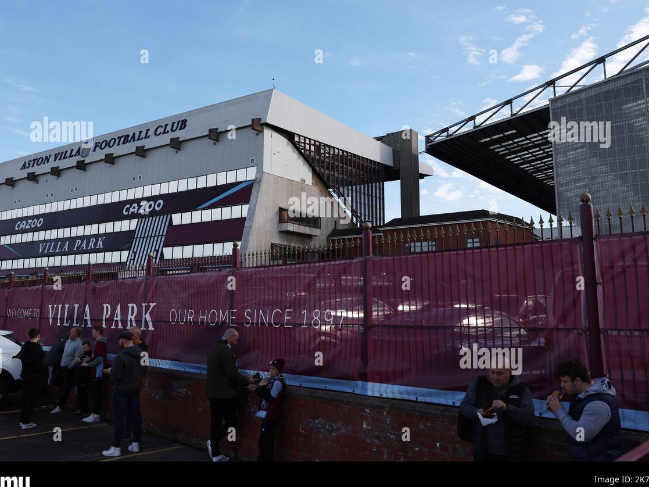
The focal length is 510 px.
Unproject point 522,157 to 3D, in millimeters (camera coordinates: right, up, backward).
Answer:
(13856, 6059, -35577)

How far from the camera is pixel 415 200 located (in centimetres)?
4928

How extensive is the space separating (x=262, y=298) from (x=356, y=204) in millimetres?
37302

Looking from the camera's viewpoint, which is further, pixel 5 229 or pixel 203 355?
pixel 5 229

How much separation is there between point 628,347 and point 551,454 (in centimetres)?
114

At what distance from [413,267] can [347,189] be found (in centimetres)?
3818

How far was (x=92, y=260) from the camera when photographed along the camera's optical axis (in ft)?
144

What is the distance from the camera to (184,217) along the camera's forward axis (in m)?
38.6

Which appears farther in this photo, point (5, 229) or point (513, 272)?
point (5, 229)

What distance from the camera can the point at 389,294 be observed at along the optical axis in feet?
19.9

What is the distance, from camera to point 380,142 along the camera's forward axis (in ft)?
160

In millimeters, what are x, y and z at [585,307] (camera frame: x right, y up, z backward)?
(2364, -581, -4623)

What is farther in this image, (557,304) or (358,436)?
(358,436)

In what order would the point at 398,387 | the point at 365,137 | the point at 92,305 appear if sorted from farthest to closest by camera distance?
1. the point at 365,137
2. the point at 92,305
3. the point at 398,387

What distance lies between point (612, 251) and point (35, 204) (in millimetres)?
57068

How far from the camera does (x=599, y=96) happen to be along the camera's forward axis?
22.9 meters

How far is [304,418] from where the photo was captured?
254 inches

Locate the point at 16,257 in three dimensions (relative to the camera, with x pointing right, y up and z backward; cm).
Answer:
(-3111, -137, -5088)

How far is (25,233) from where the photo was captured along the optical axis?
168 ft

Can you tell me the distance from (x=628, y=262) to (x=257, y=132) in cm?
3408

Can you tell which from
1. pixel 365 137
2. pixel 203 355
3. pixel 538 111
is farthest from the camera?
pixel 365 137

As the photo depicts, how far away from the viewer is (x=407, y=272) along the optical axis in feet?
19.6
